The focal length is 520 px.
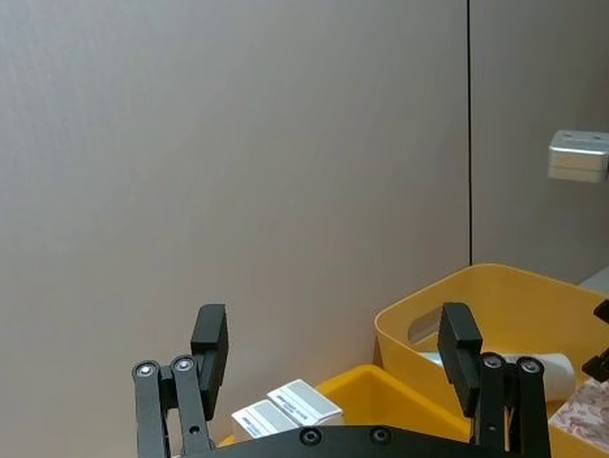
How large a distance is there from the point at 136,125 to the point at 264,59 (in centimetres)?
11.2

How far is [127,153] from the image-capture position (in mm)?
355

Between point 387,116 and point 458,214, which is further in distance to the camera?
point 458,214

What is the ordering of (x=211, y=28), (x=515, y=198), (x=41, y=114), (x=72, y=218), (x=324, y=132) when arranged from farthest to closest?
1. (x=515, y=198)
2. (x=324, y=132)
3. (x=211, y=28)
4. (x=72, y=218)
5. (x=41, y=114)

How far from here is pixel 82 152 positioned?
0.34 meters

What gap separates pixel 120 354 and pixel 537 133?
53.4cm

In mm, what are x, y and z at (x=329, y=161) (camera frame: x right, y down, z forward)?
(22, -60, 455)

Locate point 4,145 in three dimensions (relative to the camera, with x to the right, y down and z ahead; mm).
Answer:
(-182, -51, 313)

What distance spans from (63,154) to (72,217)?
42 millimetres

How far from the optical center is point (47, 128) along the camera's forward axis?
0.32 metres

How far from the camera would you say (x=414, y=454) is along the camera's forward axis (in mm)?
129

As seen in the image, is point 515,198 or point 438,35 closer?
point 438,35

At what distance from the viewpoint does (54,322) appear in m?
0.35

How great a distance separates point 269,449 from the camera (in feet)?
0.43

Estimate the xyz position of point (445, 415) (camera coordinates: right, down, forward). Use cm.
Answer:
(12.2, 16.2, 44.2)

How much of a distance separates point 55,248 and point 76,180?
4.7 cm

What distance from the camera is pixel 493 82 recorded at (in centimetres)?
55.7

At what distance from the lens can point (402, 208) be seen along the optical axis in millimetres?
520

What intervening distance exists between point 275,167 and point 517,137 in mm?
334

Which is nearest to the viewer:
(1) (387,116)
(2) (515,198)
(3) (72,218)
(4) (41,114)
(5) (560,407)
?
(4) (41,114)

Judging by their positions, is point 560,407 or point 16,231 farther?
point 560,407

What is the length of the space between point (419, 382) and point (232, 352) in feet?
0.57

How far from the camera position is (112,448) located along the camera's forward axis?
0.40 m
